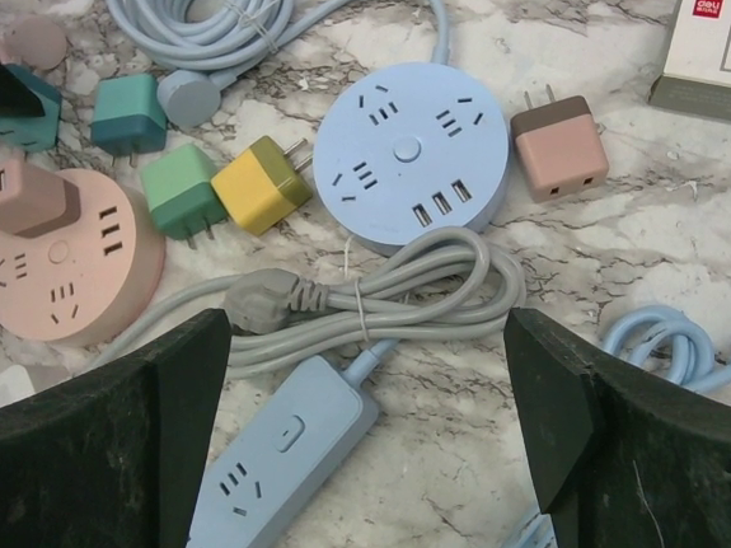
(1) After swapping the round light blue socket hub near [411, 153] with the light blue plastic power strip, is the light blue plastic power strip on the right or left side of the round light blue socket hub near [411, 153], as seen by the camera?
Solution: right
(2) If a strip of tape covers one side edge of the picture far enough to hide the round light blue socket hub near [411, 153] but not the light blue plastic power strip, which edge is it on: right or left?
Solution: right
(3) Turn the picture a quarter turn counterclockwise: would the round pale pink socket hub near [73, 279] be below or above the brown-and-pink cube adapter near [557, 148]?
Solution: below
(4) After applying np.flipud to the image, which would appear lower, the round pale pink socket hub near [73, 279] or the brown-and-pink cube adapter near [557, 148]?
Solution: the brown-and-pink cube adapter
